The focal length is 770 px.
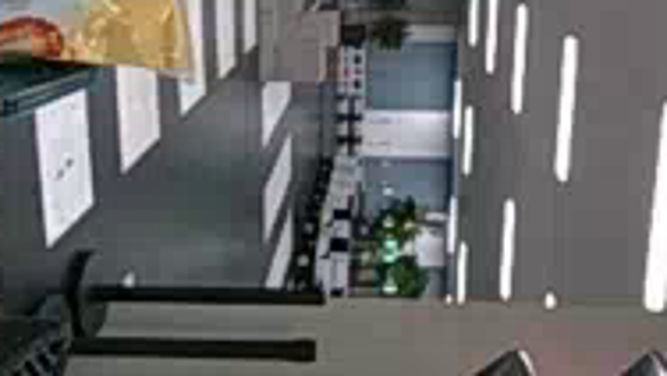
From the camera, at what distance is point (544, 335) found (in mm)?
3009

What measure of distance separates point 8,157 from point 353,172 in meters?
10.02

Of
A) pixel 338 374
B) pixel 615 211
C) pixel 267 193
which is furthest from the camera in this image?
pixel 267 193

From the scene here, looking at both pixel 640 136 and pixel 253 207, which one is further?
pixel 253 207

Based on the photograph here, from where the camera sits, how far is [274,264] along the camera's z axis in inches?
316.50

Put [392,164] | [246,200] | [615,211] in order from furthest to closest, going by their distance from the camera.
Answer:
1. [392,164]
2. [246,200]
3. [615,211]

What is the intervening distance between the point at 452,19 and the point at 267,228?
5.57m

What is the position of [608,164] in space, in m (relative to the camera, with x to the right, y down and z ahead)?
(1.926, -0.164, 5.341)

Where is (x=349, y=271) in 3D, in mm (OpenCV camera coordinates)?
(226, 1099, 10591)

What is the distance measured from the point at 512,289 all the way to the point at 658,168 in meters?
4.47

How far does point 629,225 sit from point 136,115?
318.5 centimetres

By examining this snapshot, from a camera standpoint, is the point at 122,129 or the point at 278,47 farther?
the point at 278,47

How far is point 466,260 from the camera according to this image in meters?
11.93

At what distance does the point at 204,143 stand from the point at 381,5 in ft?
24.62

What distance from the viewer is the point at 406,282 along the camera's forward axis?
10.79 m

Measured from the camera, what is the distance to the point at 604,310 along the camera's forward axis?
3182 millimetres

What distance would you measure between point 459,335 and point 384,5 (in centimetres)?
921.6

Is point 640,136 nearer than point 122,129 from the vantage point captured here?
No

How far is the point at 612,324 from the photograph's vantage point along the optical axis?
3077 mm

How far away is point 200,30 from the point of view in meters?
4.47

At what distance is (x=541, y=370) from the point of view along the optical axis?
278.4 cm

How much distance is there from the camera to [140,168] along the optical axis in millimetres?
3531

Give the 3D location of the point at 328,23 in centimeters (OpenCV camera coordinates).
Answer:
(-5.2, -174.7, 800.3)
